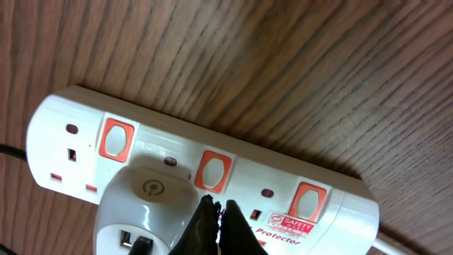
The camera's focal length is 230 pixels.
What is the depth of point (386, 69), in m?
0.110
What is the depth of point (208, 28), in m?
0.111
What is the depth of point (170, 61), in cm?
12.1
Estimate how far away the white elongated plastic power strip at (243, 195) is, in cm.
12.6
